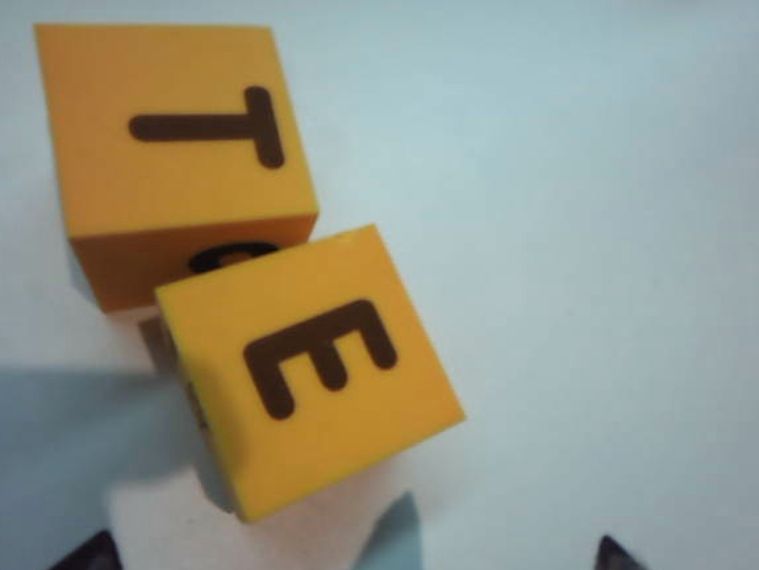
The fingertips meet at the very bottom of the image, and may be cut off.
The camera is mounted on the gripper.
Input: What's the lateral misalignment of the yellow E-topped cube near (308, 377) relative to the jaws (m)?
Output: left 0.012
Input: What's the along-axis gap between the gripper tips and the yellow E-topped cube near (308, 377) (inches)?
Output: 1.4
